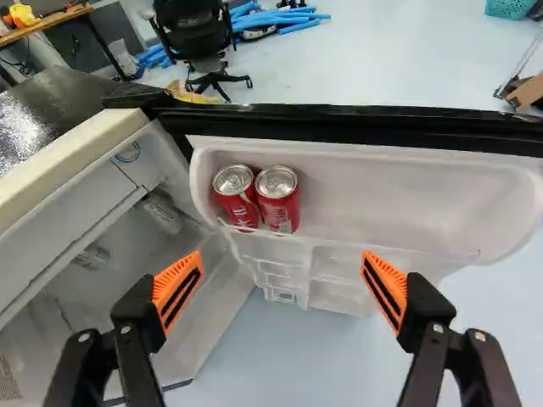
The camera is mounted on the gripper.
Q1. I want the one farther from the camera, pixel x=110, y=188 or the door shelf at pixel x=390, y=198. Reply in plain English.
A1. Seen from the camera, of pixel x=110, y=188 and the door shelf at pixel x=390, y=198 the further one is pixel x=110, y=188.

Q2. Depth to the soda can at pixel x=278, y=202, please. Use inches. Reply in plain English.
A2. The distance from the camera to the soda can at pixel x=278, y=202 is 10 in.

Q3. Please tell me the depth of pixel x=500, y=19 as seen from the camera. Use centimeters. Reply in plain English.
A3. Pixel x=500, y=19 lies at roughly 231 cm from the camera.

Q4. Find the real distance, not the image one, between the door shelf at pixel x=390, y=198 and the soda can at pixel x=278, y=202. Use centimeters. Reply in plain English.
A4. In the real scene, the door shelf at pixel x=390, y=198 and the soda can at pixel x=278, y=202 are separated by 15 cm, point to point.

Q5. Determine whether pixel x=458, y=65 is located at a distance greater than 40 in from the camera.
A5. Yes

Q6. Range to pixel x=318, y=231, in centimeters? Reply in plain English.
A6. In camera coordinates, pixel x=318, y=231 has a depth of 32 cm.

